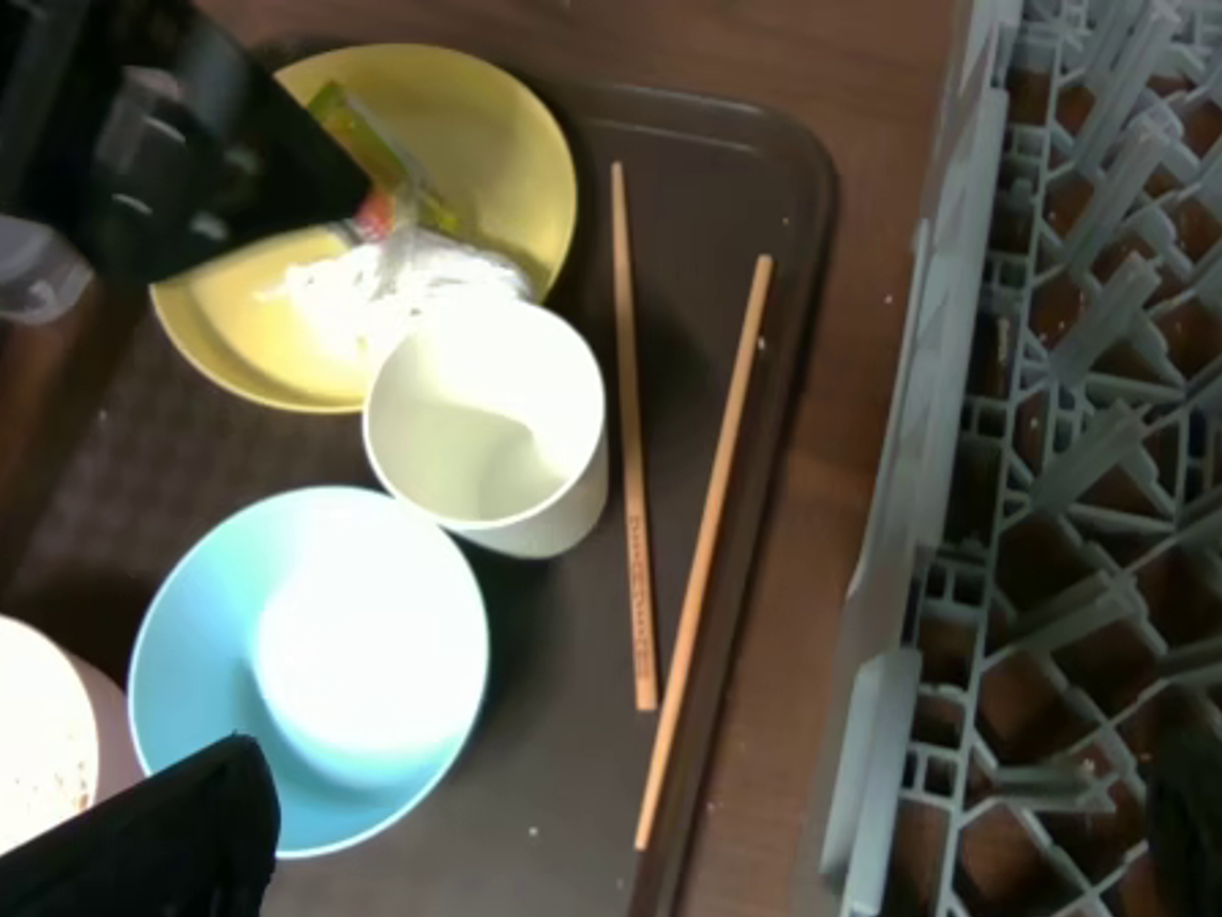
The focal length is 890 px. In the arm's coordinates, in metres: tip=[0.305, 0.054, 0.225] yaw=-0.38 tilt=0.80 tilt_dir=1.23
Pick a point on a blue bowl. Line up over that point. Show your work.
Blue bowl: at (328, 547)
Spot straight below the gripper: (723, 825)
Gap right in the image ≈ -0.144 m
Gap up in the image ≈ 0.096 m
Image right, in the arm's axes = (cos(yaw), sin(yaw)) = (cos(-0.38), sin(-0.38)) = (0.929, -0.371)
Image up, in the arm's axes = (-sin(yaw), cos(yaw)) = (0.371, 0.929)
Move = gap right × image right + gap up × image up = -0.144 × (0.929, -0.371) + 0.096 × (0.371, 0.929) = (-0.098, 0.143) m
Target = tip + move = (0.305, 0.054) + (-0.098, 0.143) = (0.207, 0.197) m
Distance to move = √((-0.098)² + 0.143²) = 0.173 m
Lined up before moving (within 0.02 m)? 0.173 ≥ 0.02, so no
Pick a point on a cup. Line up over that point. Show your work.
Cup: at (486, 397)
Spot straight below the gripper: (723, 825)
Gap right in the image ≈ -0.086 m
Gap up in the image ≈ 0.150 m
Image right, in the arm's axes = (cos(yaw), sin(yaw)) = (cos(-0.38), sin(-0.38)) = (0.929, -0.371)
Image up, in the arm's axes = (-sin(yaw), cos(yaw)) = (0.371, 0.929)
Move = gap right × image right + gap up × image up = -0.086 × (0.929, -0.371) + 0.150 × (0.371, 0.929) = (-0.024, 0.171) m
Target = tip + move = (0.305, 0.054) + (-0.024, 0.171) = (0.281, 0.225) m
Distance to move = √((-0.024)² + 0.171²) = 0.173 m
Lined up before moving (within 0.02 m)? 0.173 ≥ 0.02, so no
